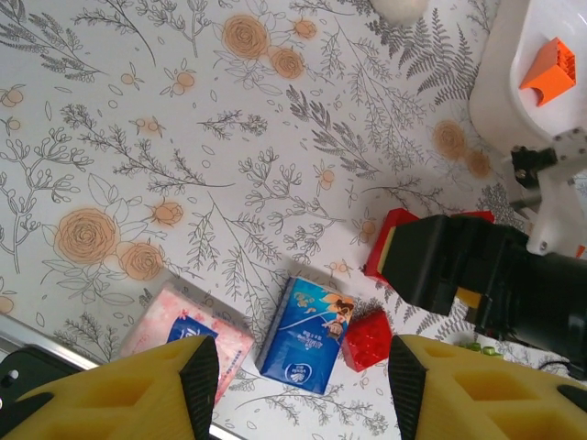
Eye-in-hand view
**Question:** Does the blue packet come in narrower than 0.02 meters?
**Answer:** No.

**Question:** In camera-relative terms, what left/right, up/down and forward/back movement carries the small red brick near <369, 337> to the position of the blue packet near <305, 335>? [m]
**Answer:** left: 0.051; up: 0.010; back: 0.025

